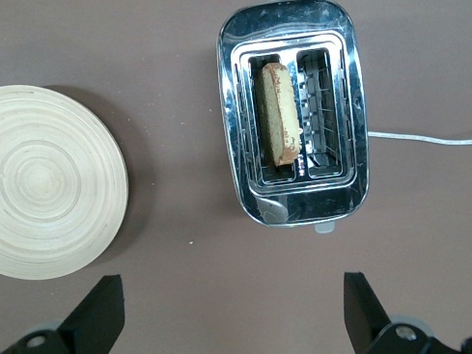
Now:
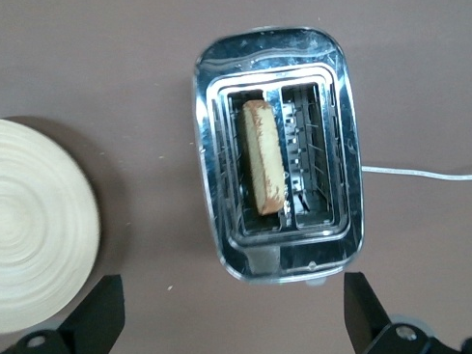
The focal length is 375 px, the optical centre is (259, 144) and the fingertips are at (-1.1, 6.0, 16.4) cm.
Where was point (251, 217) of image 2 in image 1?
[268, 172]
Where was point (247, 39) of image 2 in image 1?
[266, 8]
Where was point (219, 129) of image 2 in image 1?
[240, 90]
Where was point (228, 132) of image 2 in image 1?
[248, 93]
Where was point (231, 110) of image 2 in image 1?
[250, 75]
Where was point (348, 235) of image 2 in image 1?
[355, 184]
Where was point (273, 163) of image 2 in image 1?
[289, 116]
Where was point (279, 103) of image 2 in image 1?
[294, 67]
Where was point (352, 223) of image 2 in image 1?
[359, 173]
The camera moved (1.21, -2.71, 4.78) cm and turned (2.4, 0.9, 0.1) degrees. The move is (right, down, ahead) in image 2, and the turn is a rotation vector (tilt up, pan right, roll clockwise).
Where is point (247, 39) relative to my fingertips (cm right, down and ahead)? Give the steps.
In image 1: (266, 8)
Lens distortion: small
Corrected for the turn = (266, 8) rotated by (-2.4, -0.9, -0.1) degrees = (260, 26)
Disparity in x = 260 − 247 = 13 px
Pixels from centre = 260 − 259 = 1 px
Depth = (focal length × move right − pixels from centre × move ahead) / disparity = (375 × 1.21 − 1 × 4.78) / 13 = (453.75 − 4.78) / 13 = 448.97 / 13 = 34.5 cm
Right of the camera = (x − centre x) × depth / focal length = (247 − 259) × 34.5 / 375 = -1.1 cm
Down from the camera = (y − centre y) × depth / focal length = (39 − 144) × 34.5 / 375 = -9.7 cm
Offset = (right, down, depth) − fingertips = (-1.1, -9.7, 34.5) − (-1.1, 6.0, 16.4) = (0.0, -15.7, 18.1) cm
Between the fingers? no
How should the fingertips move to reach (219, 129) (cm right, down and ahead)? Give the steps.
In image 1: (240, 90)
Lens distortion: small
Corrected for the turn = (240, 90) rotated by (-2.4, -0.9, -0.1) degrees = (234, 106)
Disparity in y = 106 − 129 = -23 px
Pixels from centre = 106 − 144 = -38 px
Depth = (focal length × move down − pixels from centre × move ahead) / disparity = (375 × (-2.71) − (-38) × 4.78) / (-23) = (-1016.25 − (-181.64)) / (-23) = -834.61 / (-23) = 36.3 cm
Right of the camera = (x − centre x) × depth / focal length = (219 − 259) × 36.3 / 375 = -3.9 cm
Down from the camera = (y − centre y) × depth / focal length = (129 − 144) × 36.3 / 375 = -1.5 cm
Offset = (right, down, depth) − fingertips = (-3.9, -1.5, 36.3) − (-1.1, 6.0, 16.4) = (-2.8, -7.5, 19.9) cm
Between the fingers? no
